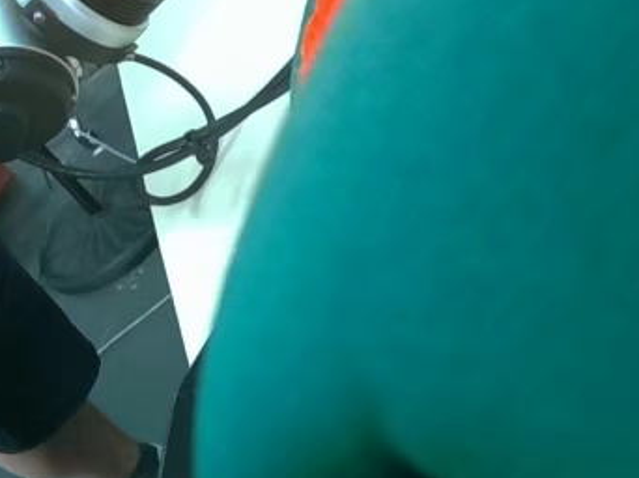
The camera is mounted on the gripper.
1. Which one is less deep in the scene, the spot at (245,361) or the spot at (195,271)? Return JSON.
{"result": "spot at (245,361)"}
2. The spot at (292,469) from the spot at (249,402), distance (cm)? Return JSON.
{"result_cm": 0.7}
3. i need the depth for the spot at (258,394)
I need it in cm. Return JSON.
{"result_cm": 6.6}
